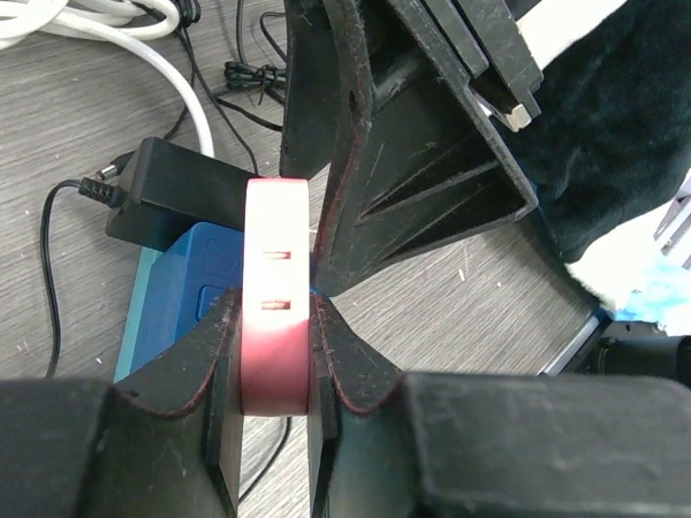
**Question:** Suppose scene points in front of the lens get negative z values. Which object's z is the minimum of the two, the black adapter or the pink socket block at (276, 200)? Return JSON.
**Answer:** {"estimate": "the black adapter"}

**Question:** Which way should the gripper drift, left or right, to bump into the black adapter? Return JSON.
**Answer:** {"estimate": "left"}

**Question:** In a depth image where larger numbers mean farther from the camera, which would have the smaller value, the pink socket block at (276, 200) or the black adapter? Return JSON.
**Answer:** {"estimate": "the pink socket block"}

